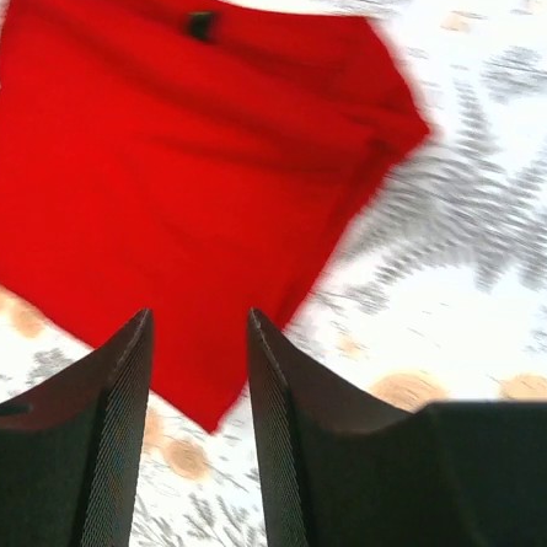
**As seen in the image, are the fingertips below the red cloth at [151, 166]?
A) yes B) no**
A) yes

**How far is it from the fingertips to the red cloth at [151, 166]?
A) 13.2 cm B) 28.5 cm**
A) 13.2 cm

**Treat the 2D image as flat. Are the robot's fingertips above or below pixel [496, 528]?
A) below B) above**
B) above

